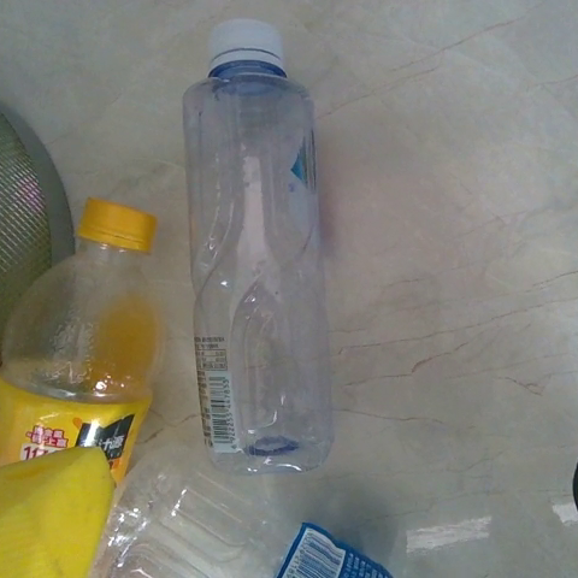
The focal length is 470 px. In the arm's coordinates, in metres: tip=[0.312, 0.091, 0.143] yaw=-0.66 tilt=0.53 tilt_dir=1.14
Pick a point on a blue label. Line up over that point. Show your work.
Blue label: pixel (314, 556)
Where the gripper would land: (378, 379)
Gap right in the picture ≈ -0.023 m
Gap up in the picture ≈ -0.063 m
Picture right, in the arm's axes = (cos(yaw), sin(yaw)) = (cos(-0.66), sin(-0.66)) = (0.790, -0.613)
Picture up, in the arm's axes = (-sin(yaw), cos(yaw)) = (0.613, 0.790)
Move = gap right · picture right + gap up · picture up = -0.023 · (0.790, -0.613) + (-0.063) · (0.613, 0.790) = (-0.057, -0.036) m
Target = tip + move = (0.312, 0.091) + (-0.057, -0.036) = (0.255, 0.055) m
Length of the move = √((-0.057)² + (-0.036)²) = 0.067 m
Lined up already (within 0.02 m)? 0.067 ≥ 0.02, so no
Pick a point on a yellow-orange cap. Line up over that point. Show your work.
Yellow-orange cap: pixel (112, 223)
Where the gripper would land: (378, 379)
Gap right in the picture ≈ -0.106 m
Gap up in the picture ≈ 0.070 m
Picture right, in the arm's axes = (cos(yaw), sin(yaw)) = (cos(-0.66), sin(-0.66)) = (0.790, -0.613)
Picture up, in the arm's axes = (-sin(yaw), cos(yaw)) = (0.613, 0.790)
Move = gap right · picture right + gap up · picture up = -0.106 · (0.790, -0.613) + 0.070 · (0.613, 0.790) = (-0.041, 0.120) m
Target = tip + move = (0.312, 0.091) + (-0.041, 0.120) = (0.271, 0.211) m
Length of the move = √((-0.041)² + 0.120²) = 0.127 m
Lined up already (within 0.02 m)? 0.127 ≥ 0.02, so no
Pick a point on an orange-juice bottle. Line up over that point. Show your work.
Orange-juice bottle: pixel (82, 337)
Where the gripper would land: (378, 379)
Gap right in the picture ≈ -0.118 m
Gap up in the picture ≈ 0.022 m
Picture right, in the arm's axes = (cos(yaw), sin(yaw)) = (cos(-0.66), sin(-0.66)) = (0.790, -0.613)
Picture up, in the arm's axes = (-sin(yaw), cos(yaw)) = (0.613, 0.790)
Move = gap right · picture right + gap up · picture up = -0.118 · (0.790, -0.613) + 0.022 · (0.613, 0.790) = (-0.080, 0.090) m
Target = tip + move = (0.312, 0.091) + (-0.080, 0.090) = (0.232, 0.181) m
Length of the move = √((-0.080)² + 0.090²) = 0.120 m
Lined up already (within 0.02 m)? 0.120 ≥ 0.02, so no
